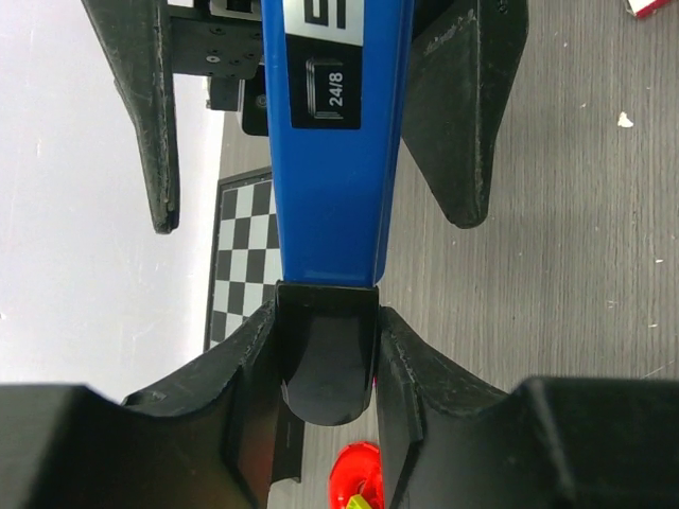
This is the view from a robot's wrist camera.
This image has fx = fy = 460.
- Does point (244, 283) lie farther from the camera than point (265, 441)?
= yes
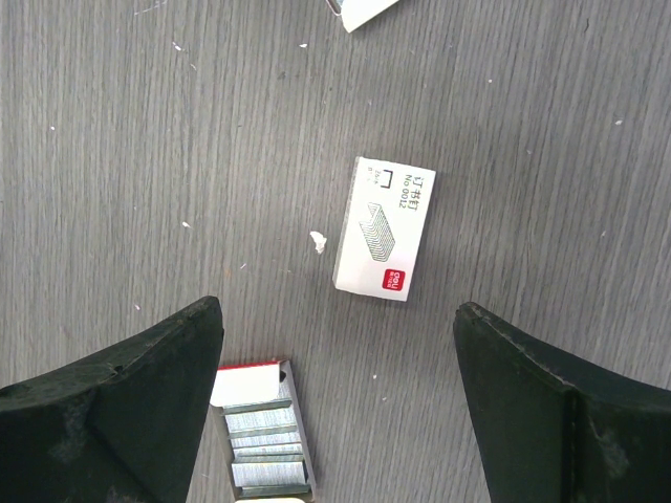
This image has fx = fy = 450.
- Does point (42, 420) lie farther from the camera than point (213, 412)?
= no
